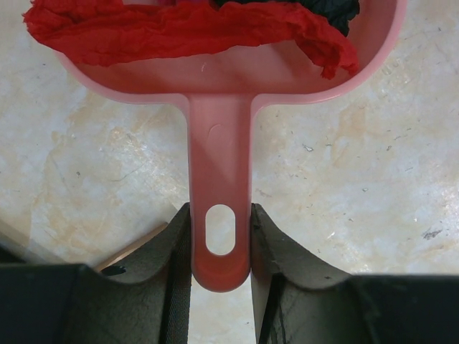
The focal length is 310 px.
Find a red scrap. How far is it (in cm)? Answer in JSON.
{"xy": [186, 32], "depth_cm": 11.3}
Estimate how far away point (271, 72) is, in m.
0.13
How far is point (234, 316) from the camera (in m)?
0.24
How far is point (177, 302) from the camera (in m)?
0.08
